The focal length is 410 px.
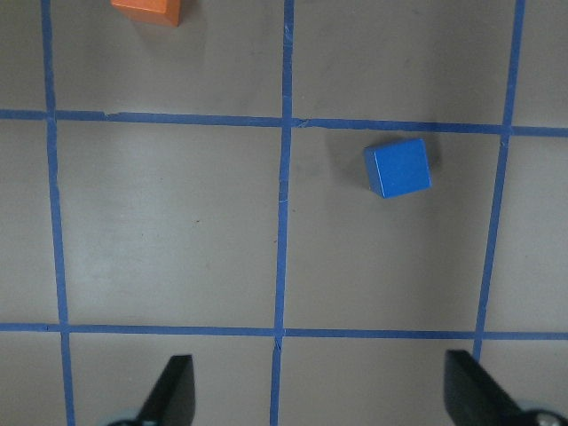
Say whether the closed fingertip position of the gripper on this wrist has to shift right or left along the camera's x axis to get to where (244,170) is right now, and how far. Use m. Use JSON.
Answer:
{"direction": "left", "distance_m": 0.056}

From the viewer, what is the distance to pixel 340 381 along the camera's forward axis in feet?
1.619

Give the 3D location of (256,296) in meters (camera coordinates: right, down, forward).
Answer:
(-0.034, 0.096, 0.471)

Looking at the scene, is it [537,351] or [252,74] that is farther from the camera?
[537,351]

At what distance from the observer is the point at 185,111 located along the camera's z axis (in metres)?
0.431

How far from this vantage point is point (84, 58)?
0.418 metres

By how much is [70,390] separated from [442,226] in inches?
18.57

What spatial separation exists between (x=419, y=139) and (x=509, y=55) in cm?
14.6

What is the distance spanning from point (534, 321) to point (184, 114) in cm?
46.6

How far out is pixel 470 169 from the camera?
1.480ft

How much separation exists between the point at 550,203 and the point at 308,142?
28.1cm

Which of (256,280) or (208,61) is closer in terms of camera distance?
(208,61)

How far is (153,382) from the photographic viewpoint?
0.487 m

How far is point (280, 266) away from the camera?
18.32 inches

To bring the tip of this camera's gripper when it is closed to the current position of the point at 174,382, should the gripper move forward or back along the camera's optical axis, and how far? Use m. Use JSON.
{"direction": "back", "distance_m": 0.036}

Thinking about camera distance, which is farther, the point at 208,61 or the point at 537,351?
the point at 537,351

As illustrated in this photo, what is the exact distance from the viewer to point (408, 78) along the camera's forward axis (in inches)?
16.98

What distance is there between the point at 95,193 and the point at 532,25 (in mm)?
492

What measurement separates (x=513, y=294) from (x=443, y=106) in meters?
0.233

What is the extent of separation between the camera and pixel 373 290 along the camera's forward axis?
474 mm

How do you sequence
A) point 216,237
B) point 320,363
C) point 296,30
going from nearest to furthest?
point 296,30, point 216,237, point 320,363

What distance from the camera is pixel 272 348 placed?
0.483 m

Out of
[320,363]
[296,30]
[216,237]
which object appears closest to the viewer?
[296,30]

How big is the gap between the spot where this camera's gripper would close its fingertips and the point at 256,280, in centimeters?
31.1

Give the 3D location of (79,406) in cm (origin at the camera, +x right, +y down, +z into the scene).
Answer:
(-24.6, 23.0, 48.9)

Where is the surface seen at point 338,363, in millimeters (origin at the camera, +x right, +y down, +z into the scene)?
(62, 178, 489)

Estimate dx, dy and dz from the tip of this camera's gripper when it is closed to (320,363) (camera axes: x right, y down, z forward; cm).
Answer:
(3.0, 12.0, 32.8)
